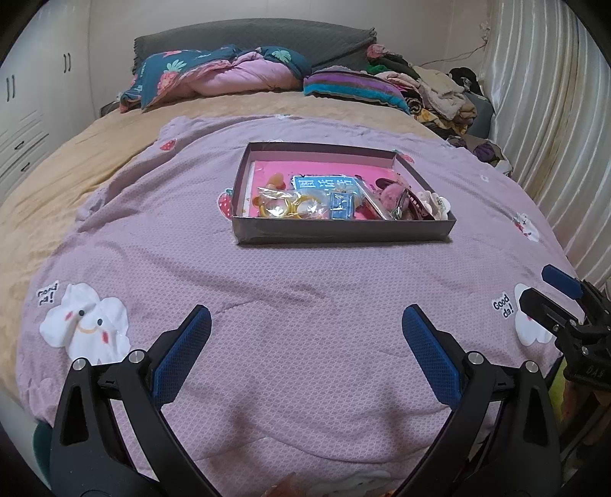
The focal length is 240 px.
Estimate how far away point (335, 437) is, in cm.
13.0
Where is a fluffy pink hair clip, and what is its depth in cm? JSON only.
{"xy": [390, 191], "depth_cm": 29.9}
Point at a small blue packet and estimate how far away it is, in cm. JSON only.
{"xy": [341, 207], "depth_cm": 28.1}
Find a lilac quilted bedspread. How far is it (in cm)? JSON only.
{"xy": [306, 287], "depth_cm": 23.0}
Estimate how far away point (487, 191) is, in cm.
45.5
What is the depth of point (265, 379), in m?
0.162
